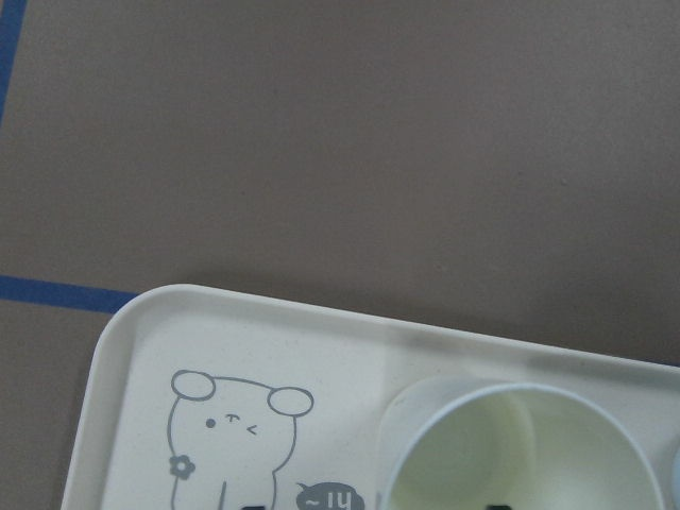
Could you check if point 151,239 is closer to the camera than 9 cm? Return a boolean.
Answer:
False
Let me know the depth of point 358,357. Answer in a sentence.
Answer:
The z-distance from the camera to point 358,357 is 21.2 cm.
Depth to point 295,94, please. Answer in a sentence.
Answer:
Judging by eye, point 295,94 is 22.4 cm from the camera.
Please report the distance between the lens and point 27,301. Answer in a sentence.
Answer:
Point 27,301 appears at a camera distance of 21.0 cm.
